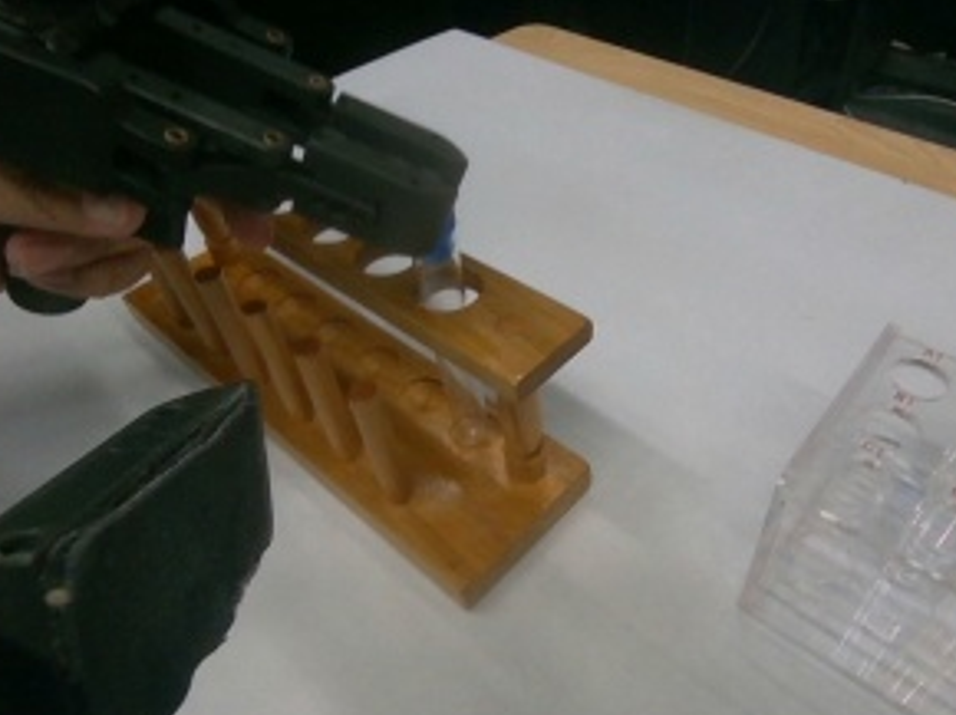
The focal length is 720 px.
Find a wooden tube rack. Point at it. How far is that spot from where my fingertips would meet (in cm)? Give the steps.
Where the fingertips would meet: at (599, 410), depth ≈ 11.2 cm
Wooden tube rack: at (453, 476), depth ≈ 26.4 cm
Ahead = object depth - fingertip depth = 26.4 - 11.2 = 15.2 cm
Right of the fingertips ≈ -4.2 cm
Down from the fingertips ≈ 3.3 cm
Total distance = sqrt(ahead^2 + right^2 + down^2) = sqrt(15.2^2 + (-4.2)^2 + 3.3^2) = 16.1 cm
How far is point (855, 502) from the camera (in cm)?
18.7
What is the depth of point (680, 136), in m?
0.47
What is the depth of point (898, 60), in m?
1.97
